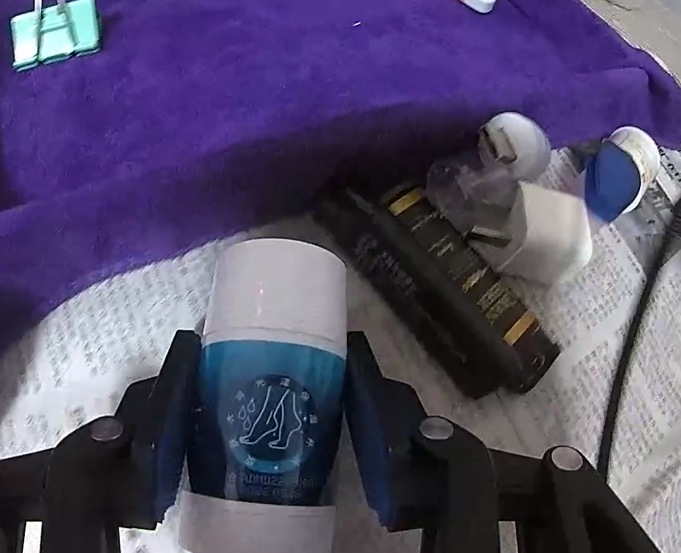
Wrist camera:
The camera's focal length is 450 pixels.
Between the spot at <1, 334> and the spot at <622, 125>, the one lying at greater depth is the spot at <622, 125>.
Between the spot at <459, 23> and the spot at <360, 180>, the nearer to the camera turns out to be the spot at <360, 180>.
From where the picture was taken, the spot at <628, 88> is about 0.17 m away.
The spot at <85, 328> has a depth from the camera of 0.12 m.
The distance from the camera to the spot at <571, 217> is 0.14 m.
